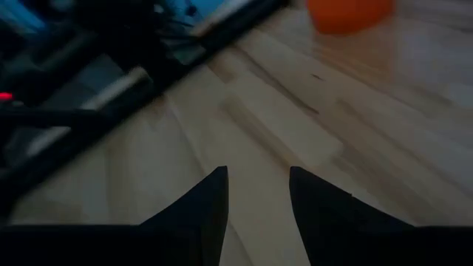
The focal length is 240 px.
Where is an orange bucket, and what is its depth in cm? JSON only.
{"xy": [347, 14], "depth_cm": 30.3}
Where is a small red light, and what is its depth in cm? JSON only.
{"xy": [6, 97], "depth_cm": 65.1}
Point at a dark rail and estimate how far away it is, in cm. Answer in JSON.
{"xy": [131, 100], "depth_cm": 43.5}
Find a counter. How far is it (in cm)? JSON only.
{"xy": [310, 111], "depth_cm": 27.8}
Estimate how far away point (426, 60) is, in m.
0.255
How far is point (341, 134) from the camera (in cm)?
24.3
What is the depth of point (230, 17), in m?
0.478
